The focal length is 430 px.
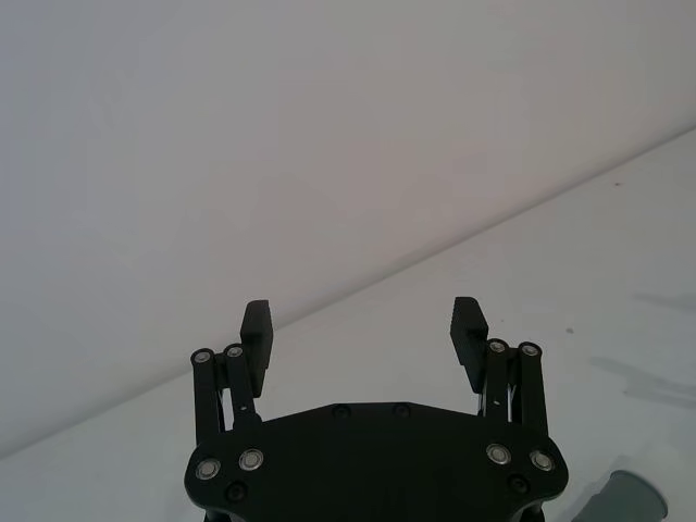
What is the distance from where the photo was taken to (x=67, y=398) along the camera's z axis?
301mm

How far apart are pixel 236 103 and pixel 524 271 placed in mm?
264

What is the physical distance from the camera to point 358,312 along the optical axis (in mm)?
338

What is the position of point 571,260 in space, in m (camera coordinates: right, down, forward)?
(0.195, -0.002, 0.370)

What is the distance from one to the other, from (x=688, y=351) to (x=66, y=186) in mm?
398

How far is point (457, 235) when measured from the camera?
18.22 inches

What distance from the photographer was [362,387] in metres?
0.271

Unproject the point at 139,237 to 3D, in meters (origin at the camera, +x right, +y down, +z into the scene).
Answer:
(-0.139, -0.017, 0.286)

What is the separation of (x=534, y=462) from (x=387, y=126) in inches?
12.55

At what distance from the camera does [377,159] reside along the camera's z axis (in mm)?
372

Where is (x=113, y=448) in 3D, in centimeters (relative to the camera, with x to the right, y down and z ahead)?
(-14.0, 11.1, 25.4)

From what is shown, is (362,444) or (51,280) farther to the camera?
(51,280)

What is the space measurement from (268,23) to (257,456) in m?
0.273

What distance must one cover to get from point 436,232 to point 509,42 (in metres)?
0.190

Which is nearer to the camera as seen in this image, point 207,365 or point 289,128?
point 207,365

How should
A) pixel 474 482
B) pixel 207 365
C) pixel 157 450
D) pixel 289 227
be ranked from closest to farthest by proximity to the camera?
pixel 474 482 → pixel 207 365 → pixel 157 450 → pixel 289 227

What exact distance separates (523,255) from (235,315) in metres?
0.259

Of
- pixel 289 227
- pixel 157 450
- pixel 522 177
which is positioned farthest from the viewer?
pixel 522 177

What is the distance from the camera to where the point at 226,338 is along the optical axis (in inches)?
13.98

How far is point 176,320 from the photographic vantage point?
32.4 centimetres

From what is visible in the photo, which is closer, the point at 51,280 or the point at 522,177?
the point at 51,280

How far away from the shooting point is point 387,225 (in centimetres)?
40.9

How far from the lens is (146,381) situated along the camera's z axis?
12.99 inches
